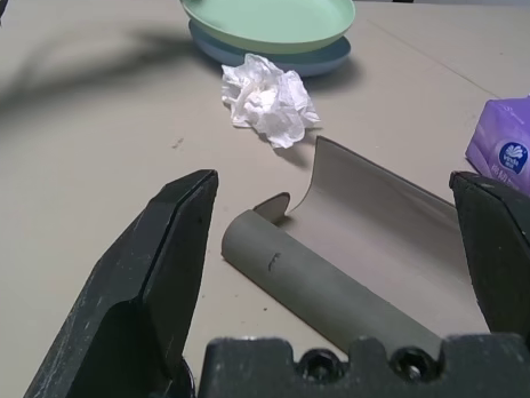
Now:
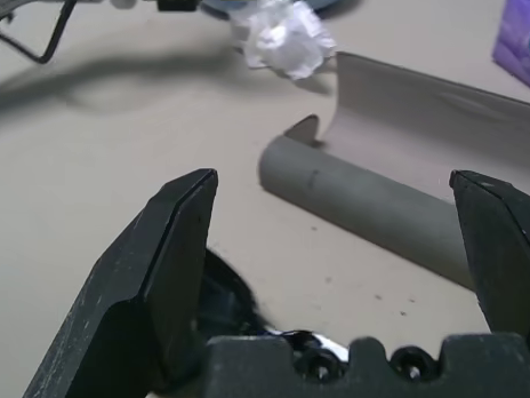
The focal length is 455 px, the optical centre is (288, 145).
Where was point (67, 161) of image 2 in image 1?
[36, 197]
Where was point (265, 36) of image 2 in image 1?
[254, 99]
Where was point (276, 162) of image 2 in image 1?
[241, 237]
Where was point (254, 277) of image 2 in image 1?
[198, 353]
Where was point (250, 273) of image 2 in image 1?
[195, 349]
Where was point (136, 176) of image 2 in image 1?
[101, 224]
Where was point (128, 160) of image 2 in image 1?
[97, 206]
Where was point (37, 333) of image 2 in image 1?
out of view
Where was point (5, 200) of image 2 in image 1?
out of view
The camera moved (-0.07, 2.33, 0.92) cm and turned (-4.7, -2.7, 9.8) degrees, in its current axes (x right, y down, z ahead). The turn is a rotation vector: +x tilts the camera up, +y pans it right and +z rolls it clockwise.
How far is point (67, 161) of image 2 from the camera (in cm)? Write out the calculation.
Match in image 1: (36, 197)
Lens distortion: small
Corrected for the turn = (36, 197) rotated by (4.7, 2.7, -9.8) degrees = (74, 198)
Shift in y = 198 - 161 = 37 px
Pixels from centre = 198 - 145 = 53 px
Depth = (focal length × move down - pixels from centre × move ahead) / shift = (455 × 2.33 - 53 × 0.92) / 37 = (1060.15 - 48.76) / 37 = 1011.39 / 37 = 27.3 cm
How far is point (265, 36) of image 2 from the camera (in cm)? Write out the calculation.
Match in image 1: (254, 99)
Lens distortion: small
Corrected for the turn = (254, 99) rotated by (4.7, 2.7, -9.8) degrees = (265, 66)
Shift in y = 66 - 36 = 30 px
Pixels from centre = 66 - 145 = -79 px
Depth = (focal length × move down - pixels from centre × move ahead) / shift = (455 × 2.33 - (-79) × 0.92) / 30 = (1060.15 - (-72.68)) / 30 = 1132.83 / 30 = 37.8 cm
